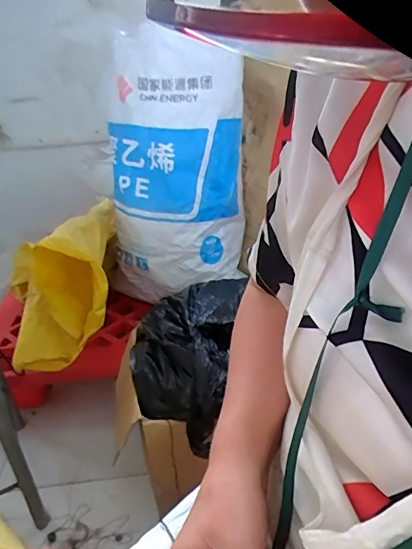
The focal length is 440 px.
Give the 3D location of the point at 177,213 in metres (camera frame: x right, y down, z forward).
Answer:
(-0.072, -0.153, 1.117)

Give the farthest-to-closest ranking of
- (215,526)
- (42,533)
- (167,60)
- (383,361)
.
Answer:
(167,60) → (42,533) → (215,526) → (383,361)

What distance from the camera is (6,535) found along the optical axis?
23.50 inches

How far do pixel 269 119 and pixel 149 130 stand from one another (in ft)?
1.23

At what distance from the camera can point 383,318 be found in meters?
0.23

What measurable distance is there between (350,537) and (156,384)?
1.810 ft

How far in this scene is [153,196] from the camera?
1119 millimetres

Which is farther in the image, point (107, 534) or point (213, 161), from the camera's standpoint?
point (213, 161)

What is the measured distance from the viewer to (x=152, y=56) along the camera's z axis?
1014mm

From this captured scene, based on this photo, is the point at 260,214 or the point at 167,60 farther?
the point at 260,214

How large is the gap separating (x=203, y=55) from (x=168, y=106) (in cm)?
13.7

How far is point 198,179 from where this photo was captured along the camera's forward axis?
1.09m

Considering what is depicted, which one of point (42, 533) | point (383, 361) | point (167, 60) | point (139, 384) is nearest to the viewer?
point (383, 361)

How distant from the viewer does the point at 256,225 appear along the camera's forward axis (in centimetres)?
129.4

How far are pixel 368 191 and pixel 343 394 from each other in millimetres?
111

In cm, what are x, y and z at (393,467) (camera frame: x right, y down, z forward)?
(9.3, 9.6, 22.0)

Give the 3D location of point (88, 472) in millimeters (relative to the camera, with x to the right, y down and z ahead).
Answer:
(-259, 439, 976)

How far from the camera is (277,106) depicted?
1.19m

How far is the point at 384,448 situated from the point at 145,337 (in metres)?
0.71

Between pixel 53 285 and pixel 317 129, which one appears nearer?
pixel 317 129

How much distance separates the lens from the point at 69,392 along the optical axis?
117.5 cm

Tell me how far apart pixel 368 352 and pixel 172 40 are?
96.7cm

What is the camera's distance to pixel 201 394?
0.68m
